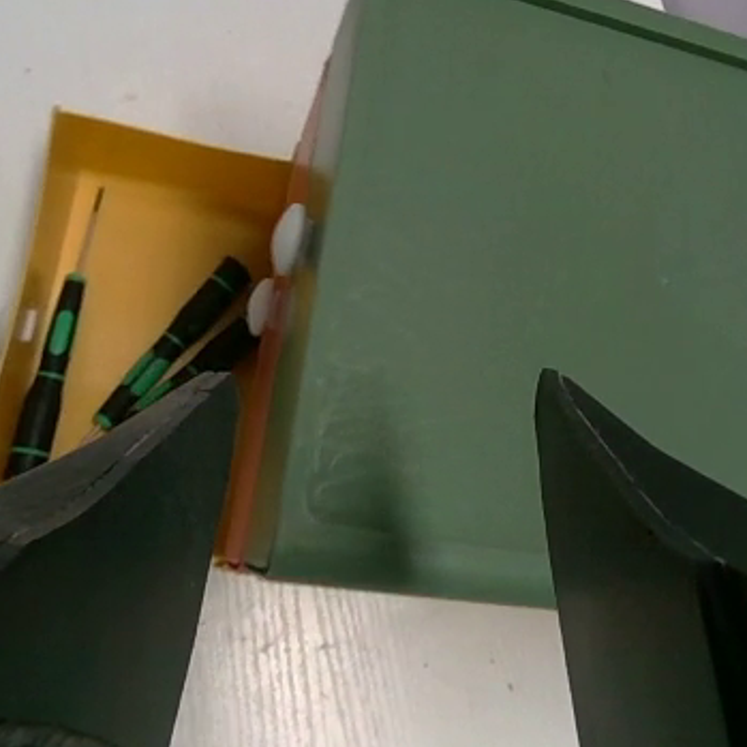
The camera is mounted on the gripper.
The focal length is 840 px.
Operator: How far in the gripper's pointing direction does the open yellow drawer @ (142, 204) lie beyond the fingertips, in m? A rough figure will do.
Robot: ~0.22 meters
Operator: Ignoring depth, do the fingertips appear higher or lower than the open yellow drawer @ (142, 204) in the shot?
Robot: Lower
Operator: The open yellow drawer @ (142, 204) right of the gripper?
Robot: No
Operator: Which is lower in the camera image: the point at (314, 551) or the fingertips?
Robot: The point at (314, 551)
